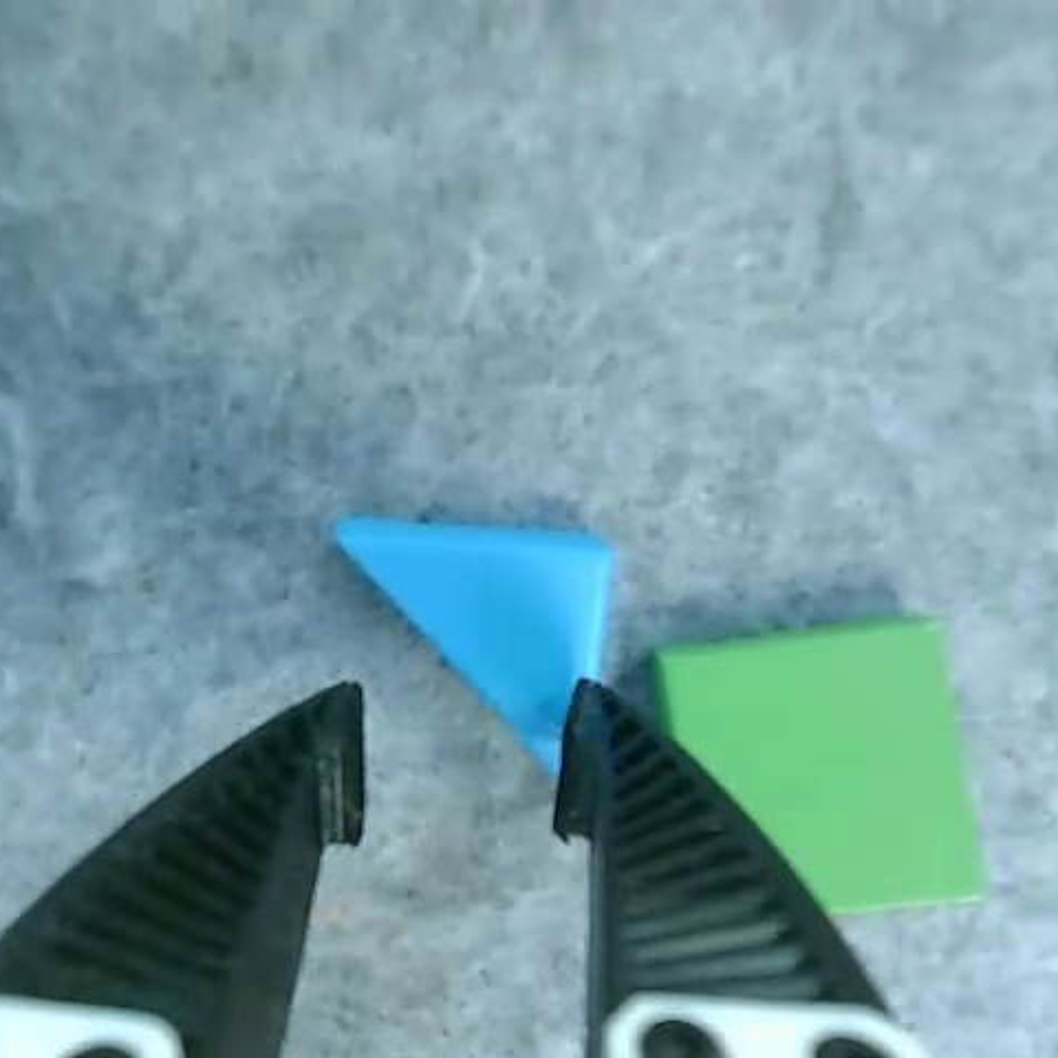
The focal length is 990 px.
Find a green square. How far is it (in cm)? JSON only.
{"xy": [827, 728], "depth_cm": 12.4}
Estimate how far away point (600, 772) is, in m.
0.105
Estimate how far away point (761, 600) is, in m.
0.132
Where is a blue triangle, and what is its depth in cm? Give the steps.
Position in the image: (508, 600)
Endpoints: (442, 652), (568, 534)
Size in pixels = sqrt((568 - 442)^2 + (652 - 534)^2) = 173 px
Actual size ≈ 2.2 cm
Distance = focal length * actual size / size in pixels = 990 * 2.2 / 173 = 12.6 cm
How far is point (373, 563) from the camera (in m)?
0.124
